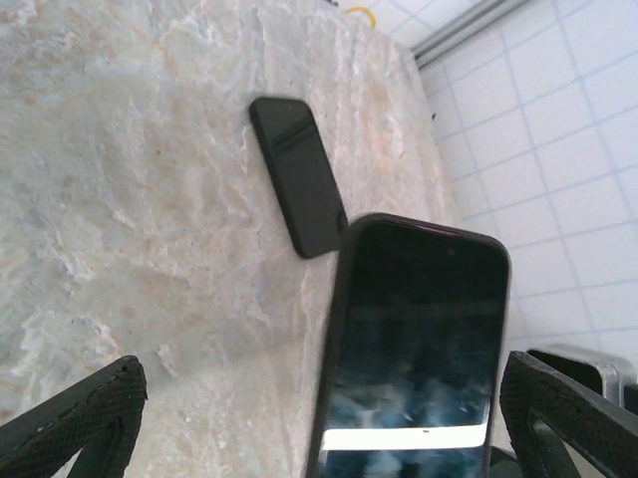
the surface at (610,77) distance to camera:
526 mm
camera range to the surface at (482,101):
642 mm
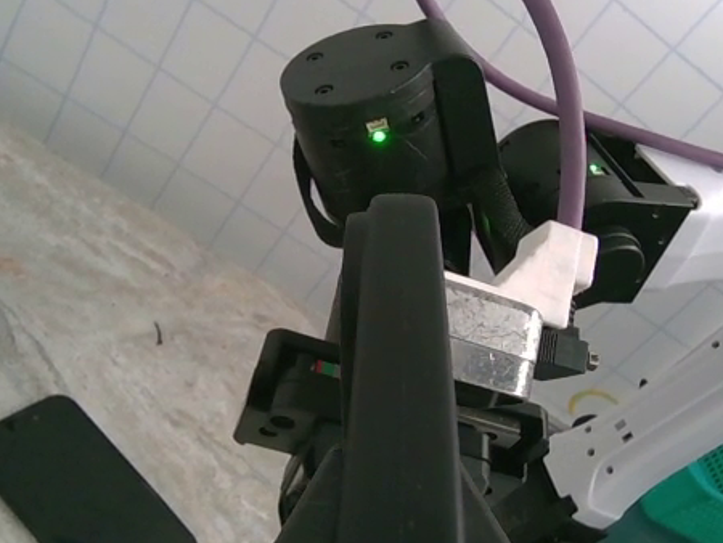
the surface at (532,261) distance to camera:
168 mm
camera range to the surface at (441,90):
216 mm
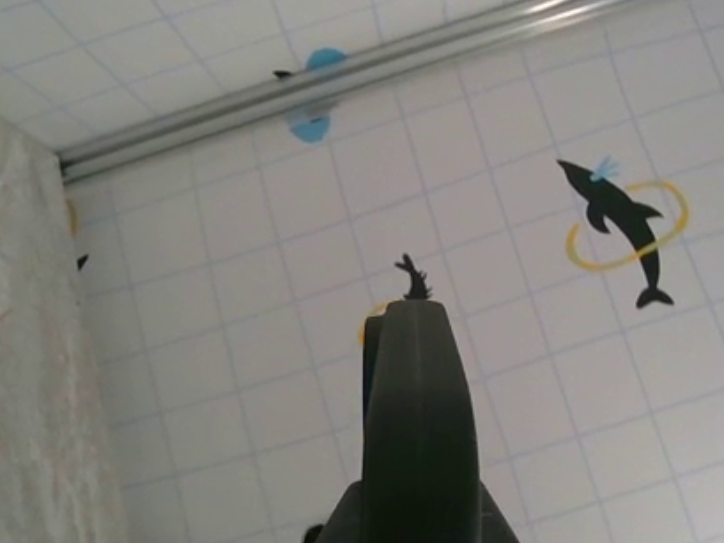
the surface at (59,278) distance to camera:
685 mm
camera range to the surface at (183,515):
729 mm
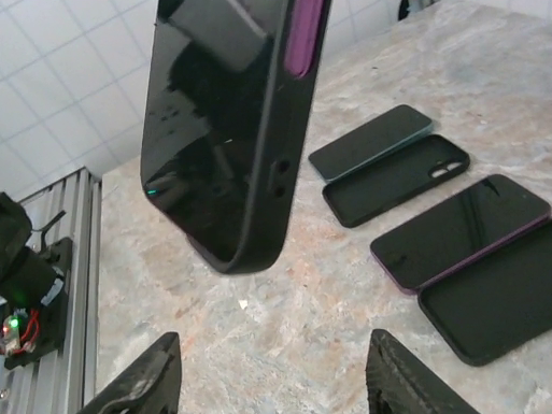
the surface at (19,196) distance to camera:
771 mm
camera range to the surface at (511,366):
290 mm
